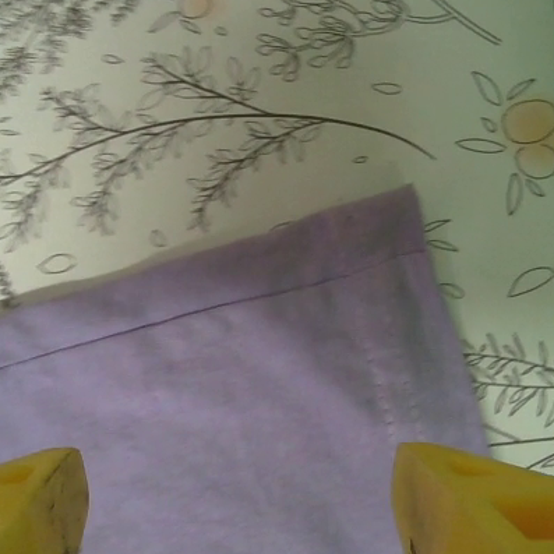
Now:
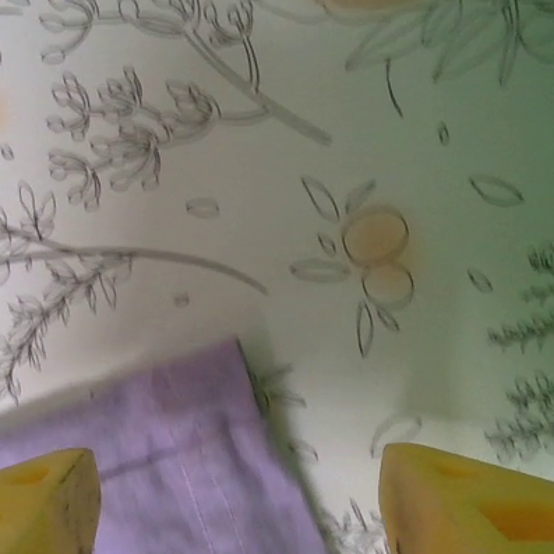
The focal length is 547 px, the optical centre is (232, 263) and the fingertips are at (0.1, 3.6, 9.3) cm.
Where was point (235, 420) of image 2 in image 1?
[402, 252]
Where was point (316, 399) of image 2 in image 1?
[467, 246]
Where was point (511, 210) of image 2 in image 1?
out of view
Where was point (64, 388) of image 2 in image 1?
[250, 222]
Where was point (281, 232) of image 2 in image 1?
[450, 111]
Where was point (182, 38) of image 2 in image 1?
out of view
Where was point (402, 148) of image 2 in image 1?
out of view
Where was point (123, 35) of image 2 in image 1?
out of view
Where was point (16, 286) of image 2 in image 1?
[215, 138]
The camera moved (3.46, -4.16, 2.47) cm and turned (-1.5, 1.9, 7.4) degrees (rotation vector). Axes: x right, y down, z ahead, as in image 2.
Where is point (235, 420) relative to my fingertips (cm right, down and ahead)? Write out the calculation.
Match in image 1: (402, 252)
Lens distortion: small
Without the rotation = (402, 252) rotated by (1.5, -1.9, -7.4) degrees = (379, 217)
Parallax in y = 217 - 420 = -203 px
Pixels from centre = 217 - 263 = -46 px
Depth = (focal length * move down - pixels from centre * move ahead) / parallax = (547 * (-4.16) - (-46) * 2.47) / (-203) = (-2275.52 - (-113.62)) / (-203) = -2161.9 / (-203) = 10.6 cm
Right of the camera = (x - centre x) * depth / focal length = (235 - 232) * 10.6 / 547 = 0.1 cm
Down from the camera = (y - centre y) * depth / focal length = (420 - 263) * 10.6 / 547 = 3.0 cm
Offset = (right, down, depth) - fingertips = (0.1, 3.0, 10.6) - (0.1, 3.6, 9.3) = (0.0, -0.6, 1.3) cm
Between the fingers? maybe
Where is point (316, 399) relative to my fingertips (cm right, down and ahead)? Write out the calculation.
Match in image 1: (467, 246)
Lens distortion: small
Without the rotation = (467, 246) rotated by (1.5, -1.9, -7.4) degrees = (441, 203)
Parallax in y = 203 - 399 = -196 px
Pixels from centre = 203 - 263 = -60 px
Depth = (focal length * move down - pixels from centre * move ahead) / parallax = (547 * (-4.16) - (-60) * 2.47) / (-196) = (-2275.52 - (-148.2)) / (-196) = -2127.32 / (-196) = 10.9 cm
Right of the camera = (x - centre x) * depth / focal length = (316 - 232) * 10.9 / 547 = 1.7 cm
Down from the camera = (y - centre y) * depth / focal length = (399 - 263) * 10.9 / 547 = 2.7 cm
Offset = (right, down, depth) - fingertips = (1.7, 2.7, 10.9) - (0.1, 3.6, 9.3) = (1.6, -0.9, 1.6) cm
Between the fingers? no
